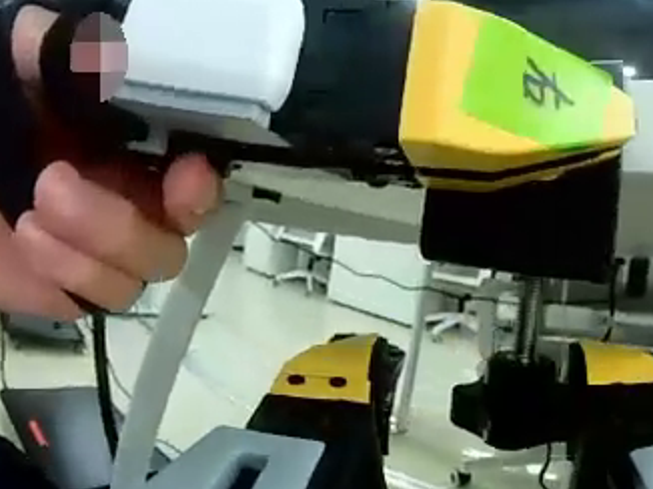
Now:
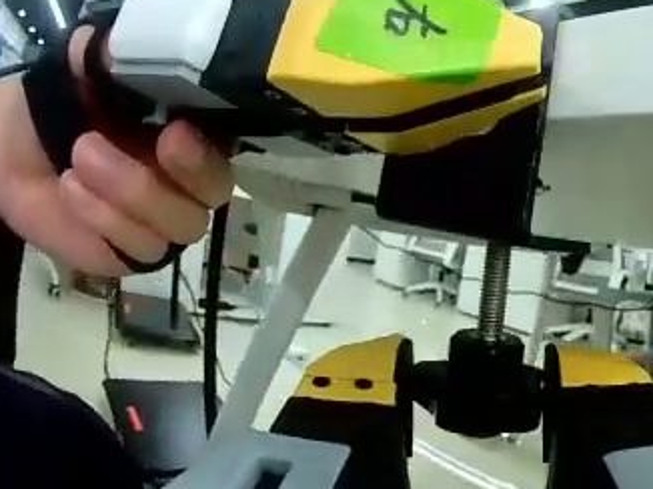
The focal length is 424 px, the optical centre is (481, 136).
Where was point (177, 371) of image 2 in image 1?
[68, 376]
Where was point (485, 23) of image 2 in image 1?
moved
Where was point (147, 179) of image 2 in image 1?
[132, 219]
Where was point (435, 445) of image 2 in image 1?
hidden
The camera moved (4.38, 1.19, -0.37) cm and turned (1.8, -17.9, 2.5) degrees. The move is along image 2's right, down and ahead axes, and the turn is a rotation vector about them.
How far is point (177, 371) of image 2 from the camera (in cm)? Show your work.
In image 1: (68, 376)
Lens distortion: too large to triangulate
Depth by eye: about 93.3 cm
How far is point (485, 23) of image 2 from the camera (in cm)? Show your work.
In image 1: it moved, so can't triangulate
Depth by eye: about 7.4 cm
